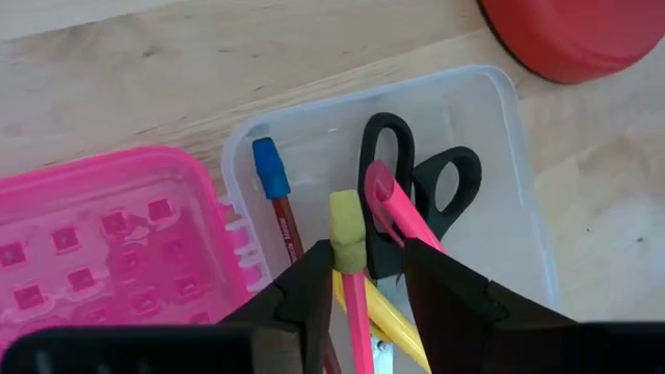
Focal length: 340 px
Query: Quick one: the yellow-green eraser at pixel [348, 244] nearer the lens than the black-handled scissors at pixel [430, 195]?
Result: yes
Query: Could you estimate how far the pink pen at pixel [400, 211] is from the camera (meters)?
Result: 0.149
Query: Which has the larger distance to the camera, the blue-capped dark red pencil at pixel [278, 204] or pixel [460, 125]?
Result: pixel [460, 125]
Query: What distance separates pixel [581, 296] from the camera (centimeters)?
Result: 23.6
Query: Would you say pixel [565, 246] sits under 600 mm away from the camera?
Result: yes
